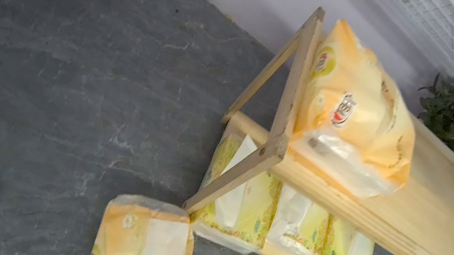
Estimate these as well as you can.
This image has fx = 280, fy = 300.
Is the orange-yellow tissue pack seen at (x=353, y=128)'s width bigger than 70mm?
Yep.
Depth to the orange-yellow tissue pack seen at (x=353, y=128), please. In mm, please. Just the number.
216
